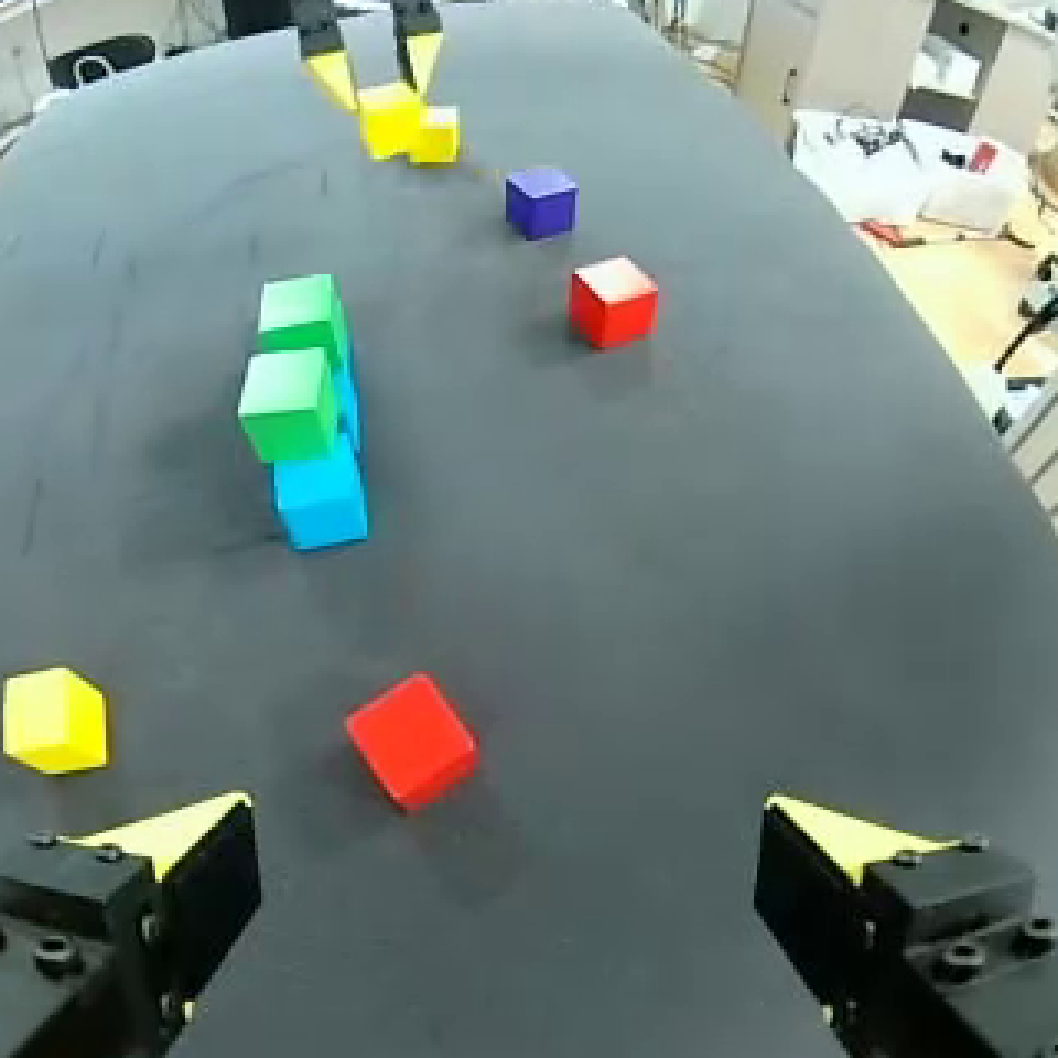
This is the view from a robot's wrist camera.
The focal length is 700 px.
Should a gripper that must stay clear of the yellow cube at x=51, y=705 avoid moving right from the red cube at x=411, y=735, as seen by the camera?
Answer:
no
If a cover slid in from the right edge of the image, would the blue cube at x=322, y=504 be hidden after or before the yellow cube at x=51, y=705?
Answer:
before
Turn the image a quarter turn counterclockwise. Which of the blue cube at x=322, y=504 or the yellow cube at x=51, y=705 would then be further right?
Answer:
the yellow cube
